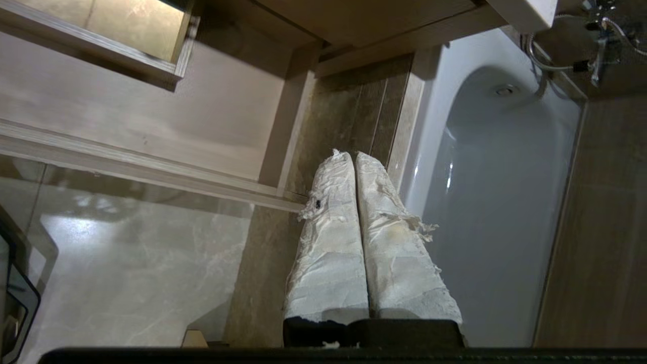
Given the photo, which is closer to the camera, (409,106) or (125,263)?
(409,106)

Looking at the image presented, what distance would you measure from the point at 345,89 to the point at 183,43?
375 millimetres

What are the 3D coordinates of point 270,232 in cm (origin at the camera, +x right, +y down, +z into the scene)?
(-15.7, 15.1, 96.7)

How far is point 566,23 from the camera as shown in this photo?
752mm

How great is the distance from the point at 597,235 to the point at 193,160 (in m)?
1.20

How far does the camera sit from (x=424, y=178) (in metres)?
0.65

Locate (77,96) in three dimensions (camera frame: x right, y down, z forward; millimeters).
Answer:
(-448, -154, 588)

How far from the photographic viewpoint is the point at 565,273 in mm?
1037

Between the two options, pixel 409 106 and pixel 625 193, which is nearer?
pixel 409 106

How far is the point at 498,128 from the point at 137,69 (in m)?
1.03

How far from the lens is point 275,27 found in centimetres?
72.3

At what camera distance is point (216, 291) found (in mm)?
1056

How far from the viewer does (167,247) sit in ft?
3.09

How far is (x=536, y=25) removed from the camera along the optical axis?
42.4 centimetres

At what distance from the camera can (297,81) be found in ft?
2.49

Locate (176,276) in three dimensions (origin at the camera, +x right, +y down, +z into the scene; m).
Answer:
(-0.443, 0.284, 0.974)

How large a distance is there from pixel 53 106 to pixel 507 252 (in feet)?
4.06

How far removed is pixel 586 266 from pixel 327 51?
102.8cm

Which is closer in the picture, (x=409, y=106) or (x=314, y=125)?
(x=409, y=106)

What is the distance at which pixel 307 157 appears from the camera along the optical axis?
2.875 feet

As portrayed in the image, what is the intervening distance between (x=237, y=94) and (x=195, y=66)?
104 millimetres
